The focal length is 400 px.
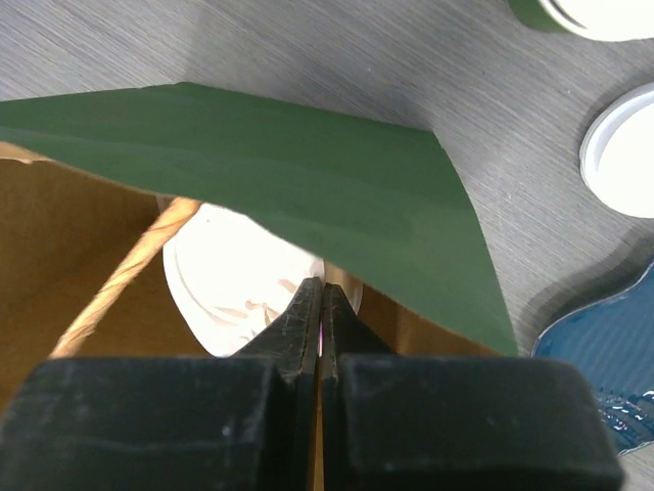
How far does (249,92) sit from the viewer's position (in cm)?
31.8

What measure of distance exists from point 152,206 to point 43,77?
0.163 meters

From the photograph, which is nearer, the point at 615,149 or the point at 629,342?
the point at 615,149

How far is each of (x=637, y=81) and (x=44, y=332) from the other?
38.5cm

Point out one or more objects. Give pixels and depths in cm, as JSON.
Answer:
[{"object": "lid", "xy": [240, 280], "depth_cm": 16.2}]

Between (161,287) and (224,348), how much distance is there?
113mm

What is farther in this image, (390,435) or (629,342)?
(629,342)

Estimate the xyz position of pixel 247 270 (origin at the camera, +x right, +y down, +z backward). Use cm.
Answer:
(-3.2, 1.0, -15.9)

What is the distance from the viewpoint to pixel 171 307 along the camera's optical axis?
9.83 inches

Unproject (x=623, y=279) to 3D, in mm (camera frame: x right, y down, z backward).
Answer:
(239, 28, -321)

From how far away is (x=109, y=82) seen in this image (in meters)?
0.337

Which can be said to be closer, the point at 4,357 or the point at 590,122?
the point at 4,357

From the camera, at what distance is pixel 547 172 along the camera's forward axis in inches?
11.85

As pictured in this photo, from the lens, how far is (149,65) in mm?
325

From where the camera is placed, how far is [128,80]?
1.092 feet

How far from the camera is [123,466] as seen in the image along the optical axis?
29 millimetres

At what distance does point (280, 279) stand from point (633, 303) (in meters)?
0.311

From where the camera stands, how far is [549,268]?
0.329 meters
